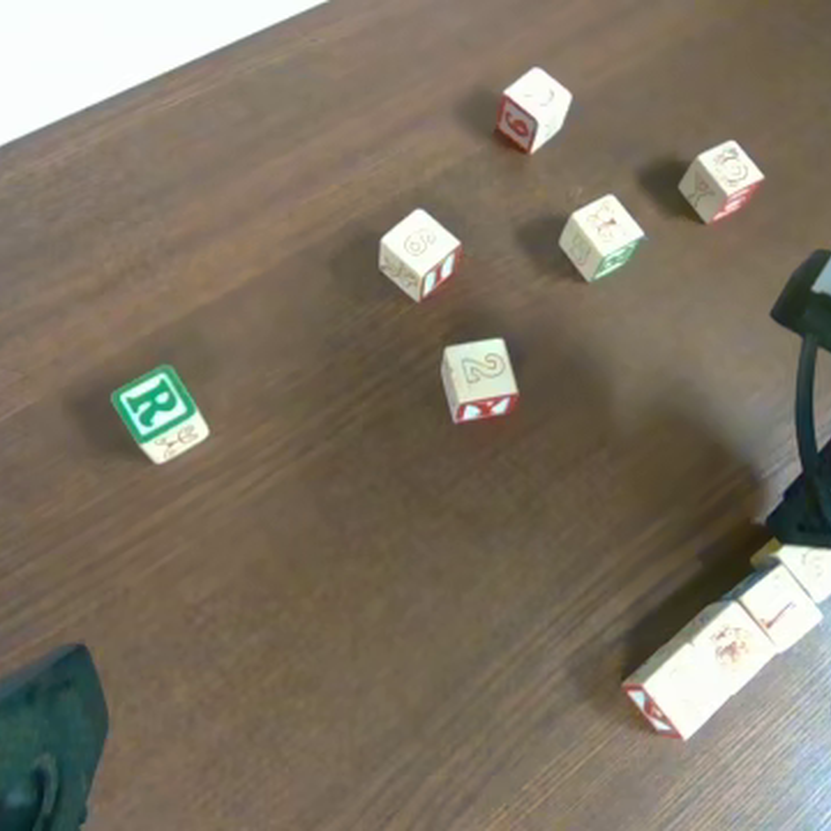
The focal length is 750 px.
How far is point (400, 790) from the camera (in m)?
0.327
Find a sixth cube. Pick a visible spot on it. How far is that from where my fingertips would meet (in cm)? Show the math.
Where the fingertips would meet: at (468, 681), depth ≈ 9.5 cm
Sixth cube: at (723, 178), depth ≈ 43.1 cm
Ahead = object depth − fingertip depth = 43.1 − 9.5 = 33.6 cm
Right of the fingertips ≈ 14.4 cm
Down from the fingertips ≈ -17.1 cm
Distance = √(ahead² + right² + down²) = √(33.6² + 14.4² + (-17.1)²) = 40.4 cm
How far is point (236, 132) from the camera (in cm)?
43.7
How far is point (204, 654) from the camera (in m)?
0.337
